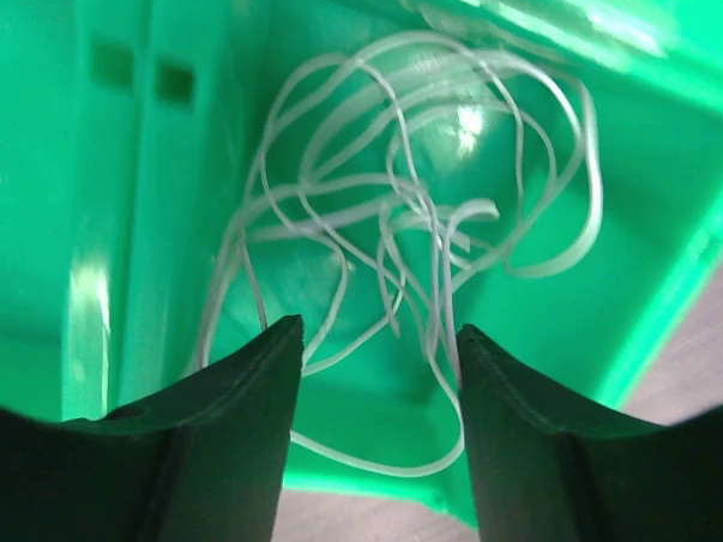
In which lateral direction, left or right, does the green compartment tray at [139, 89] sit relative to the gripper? left
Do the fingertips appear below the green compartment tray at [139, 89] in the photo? yes
